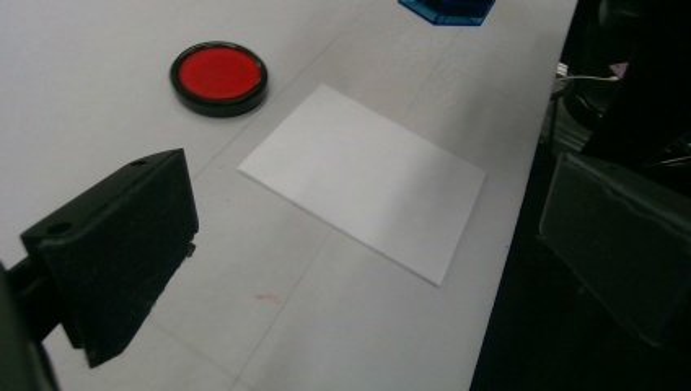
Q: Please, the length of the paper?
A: 14.8cm
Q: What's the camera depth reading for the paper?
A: 24.6cm
